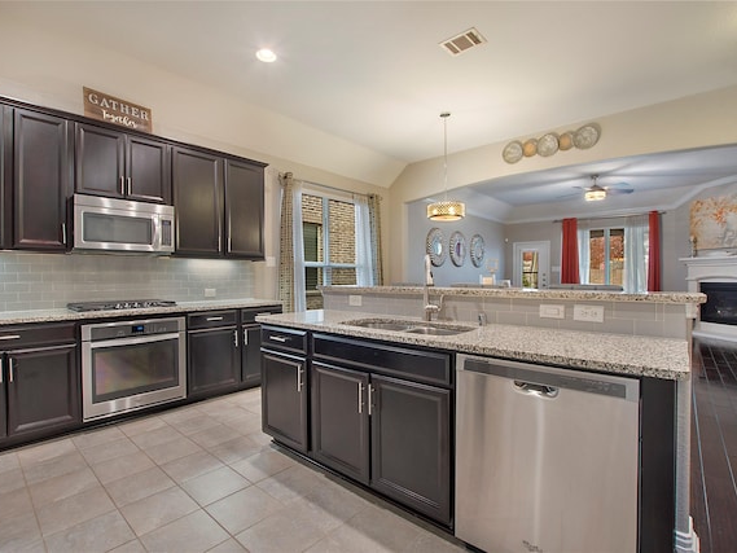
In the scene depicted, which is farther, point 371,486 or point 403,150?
point 403,150

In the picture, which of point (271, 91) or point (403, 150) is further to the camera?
point (403, 150)

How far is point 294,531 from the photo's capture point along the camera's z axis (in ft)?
5.93

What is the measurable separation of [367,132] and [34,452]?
4541 millimetres

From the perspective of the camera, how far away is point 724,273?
6.79m

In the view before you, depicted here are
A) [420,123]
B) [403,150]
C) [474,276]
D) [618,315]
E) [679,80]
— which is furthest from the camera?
[474,276]

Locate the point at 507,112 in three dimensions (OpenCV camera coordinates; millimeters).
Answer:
(1567, -1871, 4376)

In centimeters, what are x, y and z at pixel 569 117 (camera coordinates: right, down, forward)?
(233, -186, 452)

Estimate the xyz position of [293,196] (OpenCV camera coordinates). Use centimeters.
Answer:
(-98, -104, 487)

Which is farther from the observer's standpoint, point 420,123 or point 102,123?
point 420,123

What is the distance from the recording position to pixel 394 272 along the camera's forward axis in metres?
6.65

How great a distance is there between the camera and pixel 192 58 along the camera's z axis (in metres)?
3.15

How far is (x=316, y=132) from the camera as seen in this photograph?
4.79 m

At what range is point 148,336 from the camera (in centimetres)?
312

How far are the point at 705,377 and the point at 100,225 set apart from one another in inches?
251

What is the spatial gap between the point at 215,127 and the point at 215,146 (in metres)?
0.21

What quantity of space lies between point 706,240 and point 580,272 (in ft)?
8.10

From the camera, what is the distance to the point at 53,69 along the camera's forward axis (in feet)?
9.39

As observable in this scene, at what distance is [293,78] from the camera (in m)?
3.54

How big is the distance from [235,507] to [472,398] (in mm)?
1389

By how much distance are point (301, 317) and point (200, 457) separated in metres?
1.14

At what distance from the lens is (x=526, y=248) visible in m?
10.4

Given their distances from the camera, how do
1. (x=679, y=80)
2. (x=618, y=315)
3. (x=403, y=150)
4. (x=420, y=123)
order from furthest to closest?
(x=403, y=150) > (x=420, y=123) > (x=679, y=80) > (x=618, y=315)
